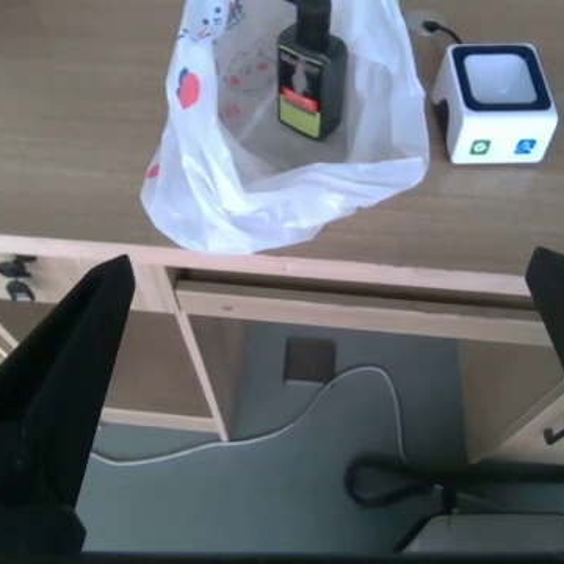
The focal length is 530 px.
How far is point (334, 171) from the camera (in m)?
0.403
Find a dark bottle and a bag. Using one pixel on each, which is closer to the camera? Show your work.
Dark bottle: pixel (309, 49), depth: about 47.5 cm
Bag: pixel (251, 185), depth: about 37.9 cm
Depths: 37.9 < 47.5
Answer: bag
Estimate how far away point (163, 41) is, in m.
0.661
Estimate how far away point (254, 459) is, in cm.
108.1
